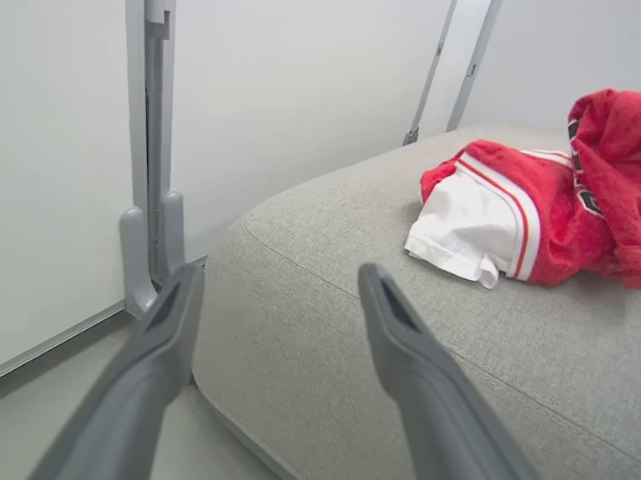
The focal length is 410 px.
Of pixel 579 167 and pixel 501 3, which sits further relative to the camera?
pixel 501 3

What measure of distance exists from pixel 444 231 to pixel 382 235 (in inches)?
2.39

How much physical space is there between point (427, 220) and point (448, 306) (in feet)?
0.28

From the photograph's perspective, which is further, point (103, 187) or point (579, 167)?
point (103, 187)

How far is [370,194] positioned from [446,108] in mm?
1129

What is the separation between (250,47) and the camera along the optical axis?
65.9cm

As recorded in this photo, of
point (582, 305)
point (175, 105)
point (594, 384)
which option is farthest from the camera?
point (175, 105)

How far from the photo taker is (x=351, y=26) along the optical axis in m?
0.88

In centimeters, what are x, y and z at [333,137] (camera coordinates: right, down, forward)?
(3.0, -25.3, 102.1)

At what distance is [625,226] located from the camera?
0.32 meters

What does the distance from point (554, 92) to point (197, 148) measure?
1098 millimetres

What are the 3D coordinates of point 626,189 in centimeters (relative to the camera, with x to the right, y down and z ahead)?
(23.4, -3.9, 32.4)

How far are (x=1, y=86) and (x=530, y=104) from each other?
1343 mm

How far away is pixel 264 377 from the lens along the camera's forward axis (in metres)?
0.39

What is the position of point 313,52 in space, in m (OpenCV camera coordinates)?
(-0.015, -0.369, 0.805)

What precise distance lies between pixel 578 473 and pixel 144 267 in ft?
1.95

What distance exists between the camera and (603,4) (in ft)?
3.62

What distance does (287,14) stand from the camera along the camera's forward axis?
2.293ft

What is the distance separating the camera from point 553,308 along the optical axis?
0.33m

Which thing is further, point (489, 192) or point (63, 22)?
point (63, 22)

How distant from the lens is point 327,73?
34.66 inches

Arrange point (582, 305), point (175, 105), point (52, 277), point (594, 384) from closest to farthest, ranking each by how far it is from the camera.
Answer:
1. point (594, 384)
2. point (582, 305)
3. point (52, 277)
4. point (175, 105)

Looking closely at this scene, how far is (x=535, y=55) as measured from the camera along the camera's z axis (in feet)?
4.08
